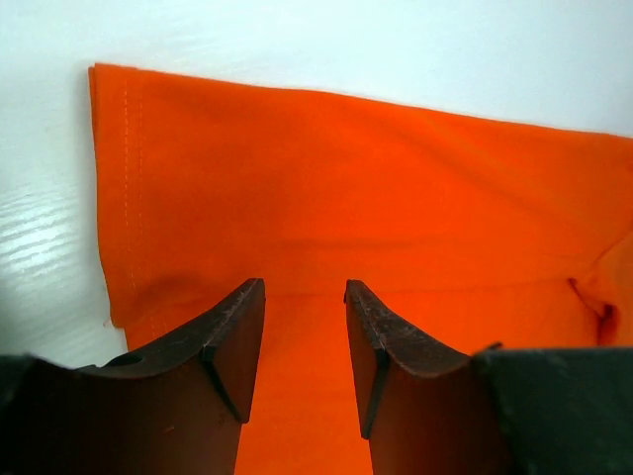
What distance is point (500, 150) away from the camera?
0.927 ft

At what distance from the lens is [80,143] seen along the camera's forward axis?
164 mm

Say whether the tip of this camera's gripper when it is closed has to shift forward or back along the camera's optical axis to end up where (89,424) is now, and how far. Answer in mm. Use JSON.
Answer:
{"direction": "back", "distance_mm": 106}

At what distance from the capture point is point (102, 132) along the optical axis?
16.5cm

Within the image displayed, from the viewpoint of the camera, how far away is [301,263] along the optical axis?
21.5cm

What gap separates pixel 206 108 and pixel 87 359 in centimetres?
12.9

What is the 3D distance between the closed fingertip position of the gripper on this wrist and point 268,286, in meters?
0.064

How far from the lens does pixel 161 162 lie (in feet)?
0.581

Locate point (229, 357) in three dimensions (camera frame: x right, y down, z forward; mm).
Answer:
(-22, 28, 95)

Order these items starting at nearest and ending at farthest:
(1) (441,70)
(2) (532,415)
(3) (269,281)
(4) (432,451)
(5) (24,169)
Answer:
(2) (532,415) < (4) (432,451) < (5) (24,169) < (3) (269,281) < (1) (441,70)

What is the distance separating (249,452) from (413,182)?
0.185 meters

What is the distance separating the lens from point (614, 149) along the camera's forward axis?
0.356 metres

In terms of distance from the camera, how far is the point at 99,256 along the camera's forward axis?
6.79 inches

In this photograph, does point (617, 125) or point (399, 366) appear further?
point (617, 125)

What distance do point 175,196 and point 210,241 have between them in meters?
0.027

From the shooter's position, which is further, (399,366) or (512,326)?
(512,326)

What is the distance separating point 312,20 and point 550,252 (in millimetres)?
262

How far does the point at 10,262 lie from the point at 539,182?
341 millimetres

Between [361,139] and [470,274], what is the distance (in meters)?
0.129

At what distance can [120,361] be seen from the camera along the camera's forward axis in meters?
0.074

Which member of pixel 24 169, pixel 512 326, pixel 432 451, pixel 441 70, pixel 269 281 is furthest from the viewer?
pixel 512 326

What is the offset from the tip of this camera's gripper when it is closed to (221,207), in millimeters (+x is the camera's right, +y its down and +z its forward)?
(-42, -34, 41)

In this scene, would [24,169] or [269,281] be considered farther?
[269,281]

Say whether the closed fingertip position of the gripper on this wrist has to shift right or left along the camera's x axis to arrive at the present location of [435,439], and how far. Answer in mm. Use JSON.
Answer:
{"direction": "right", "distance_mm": 21}

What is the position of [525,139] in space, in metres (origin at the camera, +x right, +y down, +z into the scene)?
(0.158, -0.080, 0.294)

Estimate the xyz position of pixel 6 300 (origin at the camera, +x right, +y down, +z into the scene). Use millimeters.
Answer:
(-130, 24, 159)

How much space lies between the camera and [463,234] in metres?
0.266
